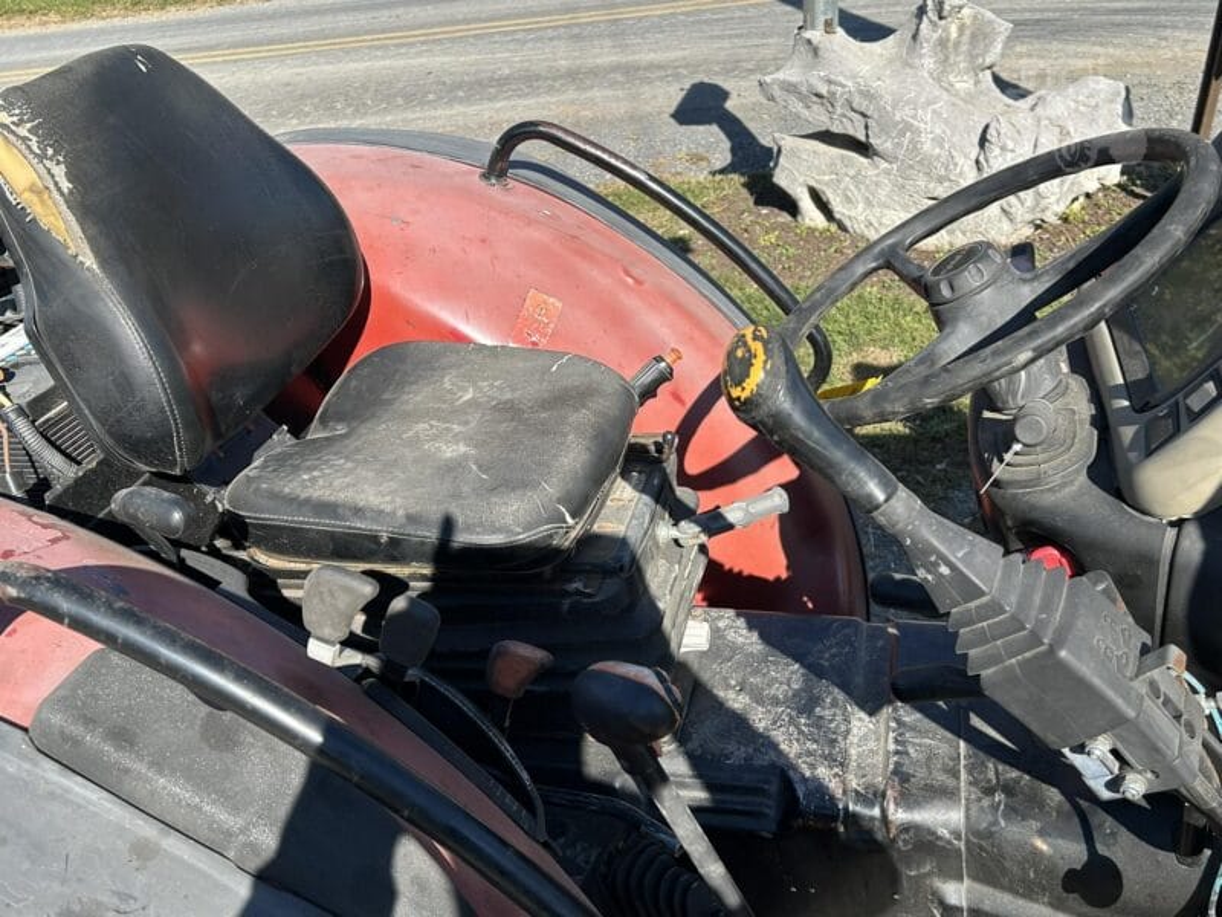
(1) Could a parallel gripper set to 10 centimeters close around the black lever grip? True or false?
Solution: true
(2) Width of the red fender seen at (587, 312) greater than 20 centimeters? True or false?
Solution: true
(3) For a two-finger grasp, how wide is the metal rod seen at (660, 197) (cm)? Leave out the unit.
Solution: 2
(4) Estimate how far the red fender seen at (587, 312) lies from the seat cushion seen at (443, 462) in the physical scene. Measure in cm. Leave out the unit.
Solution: 31
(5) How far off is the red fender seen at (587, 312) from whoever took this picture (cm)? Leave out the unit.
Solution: 192
